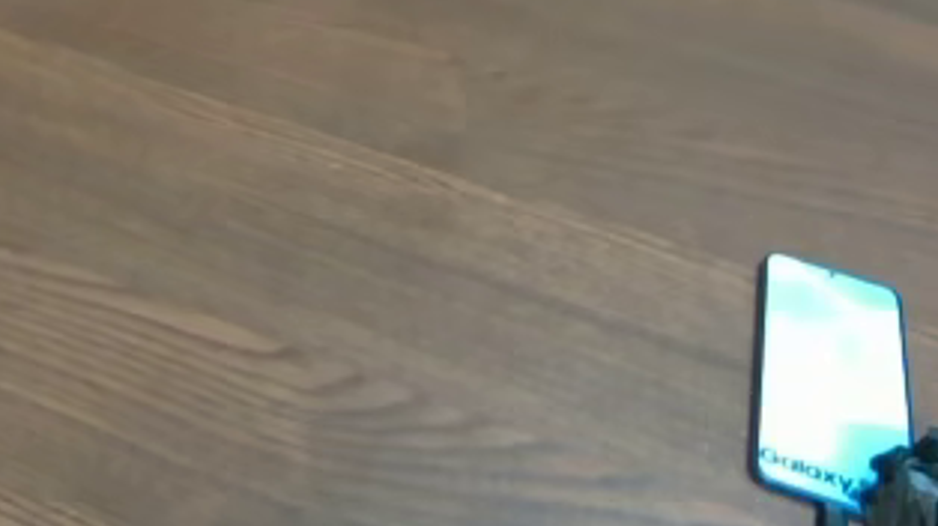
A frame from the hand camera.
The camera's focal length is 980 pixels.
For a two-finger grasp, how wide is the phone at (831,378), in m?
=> Approximately 0.082 m.
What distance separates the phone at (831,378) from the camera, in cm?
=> Approximately 50.3 cm.
